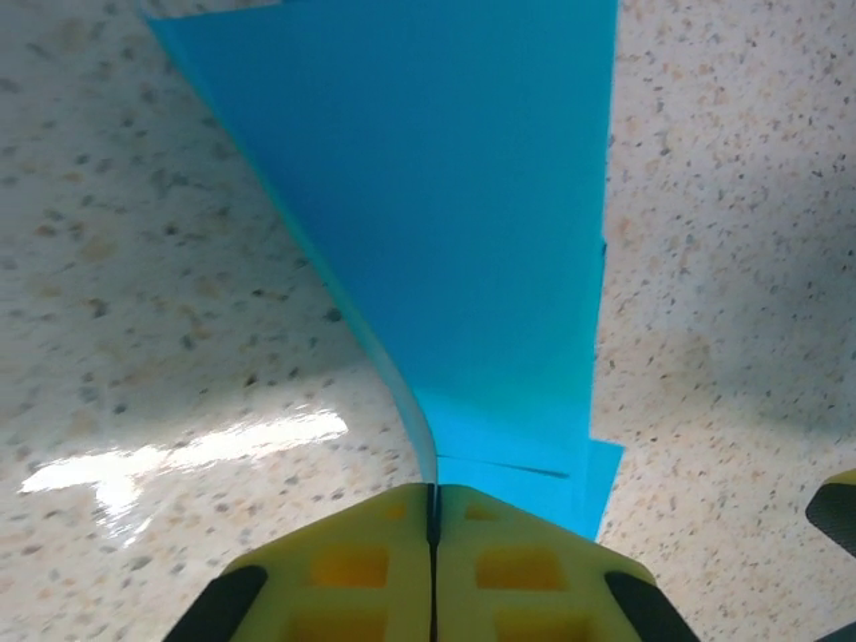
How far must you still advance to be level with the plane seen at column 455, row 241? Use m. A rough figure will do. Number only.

0.05

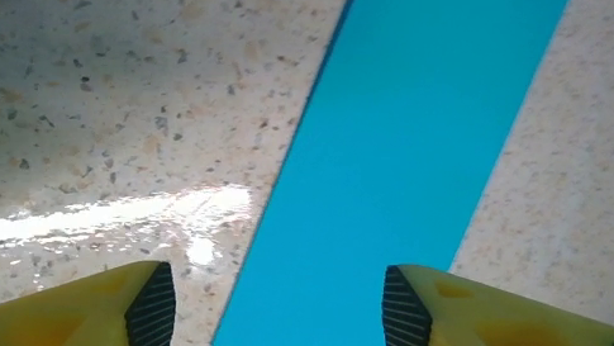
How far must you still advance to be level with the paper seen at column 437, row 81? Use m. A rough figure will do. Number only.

0.09

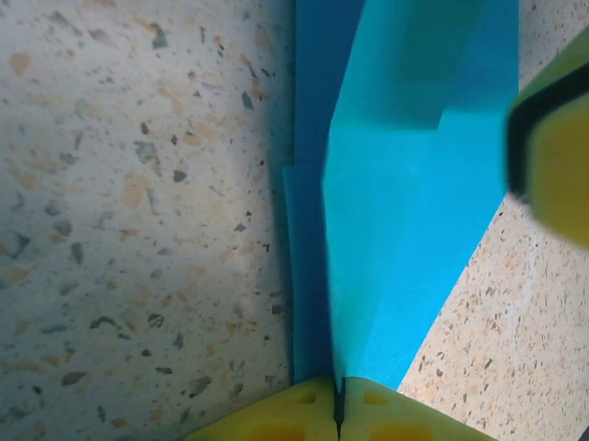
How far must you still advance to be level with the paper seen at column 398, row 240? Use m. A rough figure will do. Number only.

0.03

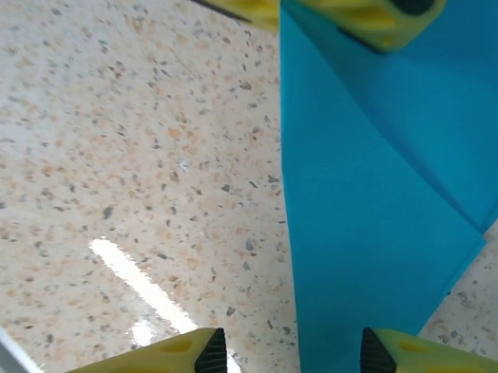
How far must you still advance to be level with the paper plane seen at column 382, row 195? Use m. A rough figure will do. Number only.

0.04

